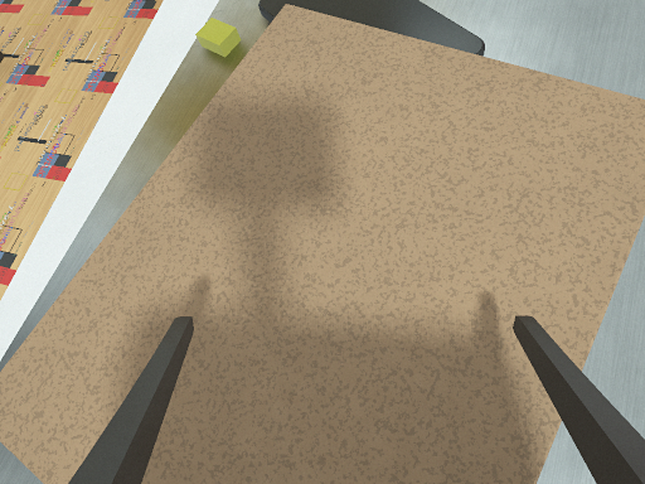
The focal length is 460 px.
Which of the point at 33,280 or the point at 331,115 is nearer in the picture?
the point at 331,115

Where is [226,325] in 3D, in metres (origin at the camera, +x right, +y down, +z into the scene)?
(-0.034, 0.030, 0.164)

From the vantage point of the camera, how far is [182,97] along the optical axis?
315 mm

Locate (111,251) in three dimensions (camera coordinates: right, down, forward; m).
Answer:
(-0.086, 0.004, 0.187)

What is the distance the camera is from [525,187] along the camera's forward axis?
163mm

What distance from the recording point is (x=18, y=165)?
121.6 cm

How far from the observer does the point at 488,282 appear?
0.15 meters

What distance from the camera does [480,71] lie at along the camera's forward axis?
0.19m

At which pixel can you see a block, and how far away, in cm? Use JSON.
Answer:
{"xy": [218, 37], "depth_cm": 31.6}

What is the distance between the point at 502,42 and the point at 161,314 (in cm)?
25.2

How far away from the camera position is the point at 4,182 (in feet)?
3.94

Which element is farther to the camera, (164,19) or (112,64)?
(112,64)

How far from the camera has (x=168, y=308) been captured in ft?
0.56

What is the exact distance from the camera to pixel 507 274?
0.15 metres

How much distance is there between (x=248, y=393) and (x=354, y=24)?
16.8cm

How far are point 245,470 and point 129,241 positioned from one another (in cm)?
10.0

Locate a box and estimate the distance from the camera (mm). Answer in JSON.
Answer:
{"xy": [347, 270], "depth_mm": 164}

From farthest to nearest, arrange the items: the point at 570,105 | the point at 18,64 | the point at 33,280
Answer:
1. the point at 18,64
2. the point at 33,280
3. the point at 570,105
